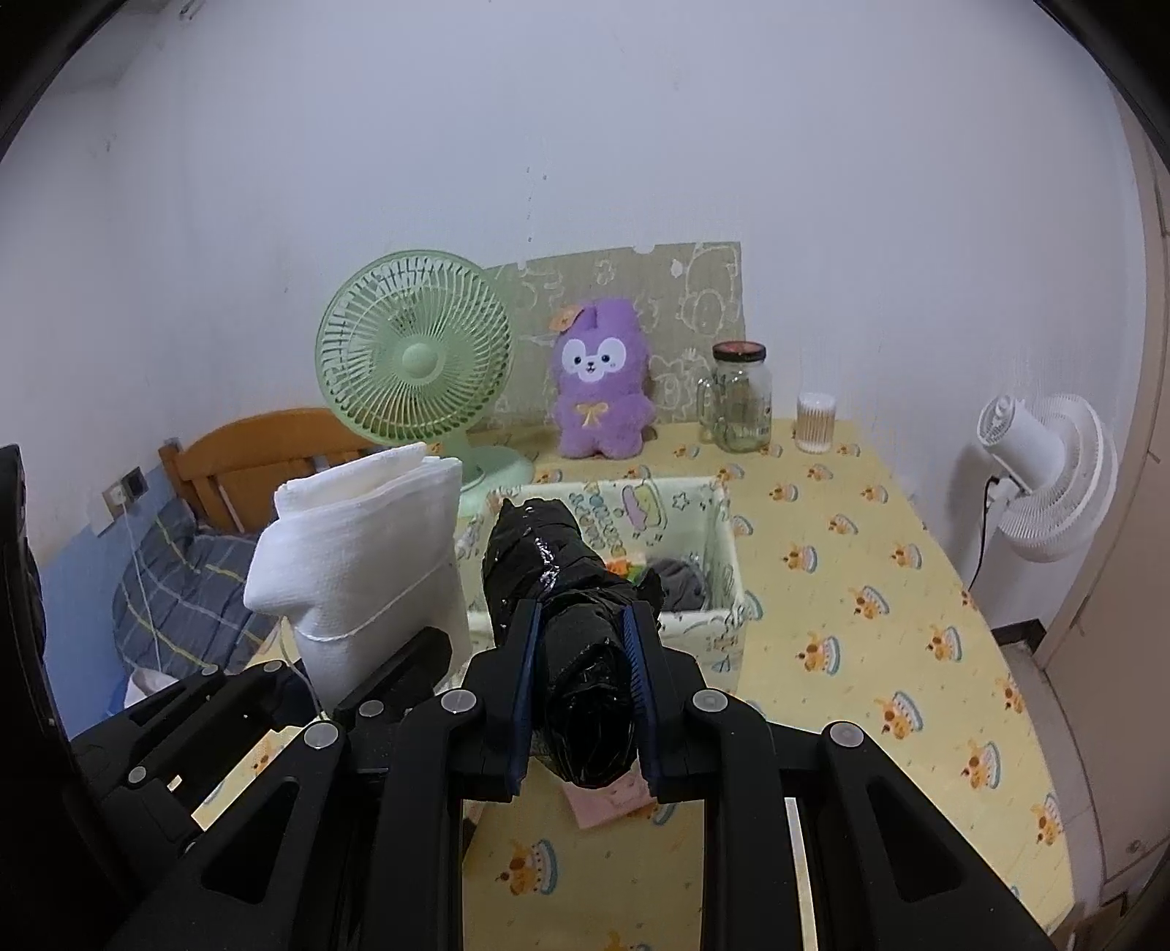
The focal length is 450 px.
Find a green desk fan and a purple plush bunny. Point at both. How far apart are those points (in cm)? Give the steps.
Green desk fan: pixel (417, 359), depth ≈ 40.3 cm
Purple plush bunny: pixel (604, 381), depth ≈ 57.9 cm
Gap in the image plane ≈ 19.0 cm
Depth gap = 57.9 - 40.3 = 17.6 cm
Total distance = √(gap in the image plane² + depth gap²) = √(19.0² + 17.6²) = 25.9 cm
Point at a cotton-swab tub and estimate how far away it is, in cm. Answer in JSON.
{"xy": [816, 423], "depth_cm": 53.5}
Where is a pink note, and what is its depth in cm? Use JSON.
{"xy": [608, 798], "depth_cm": 22.7}
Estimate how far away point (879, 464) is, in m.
0.504
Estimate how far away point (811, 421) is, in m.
0.538
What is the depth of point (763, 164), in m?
0.463
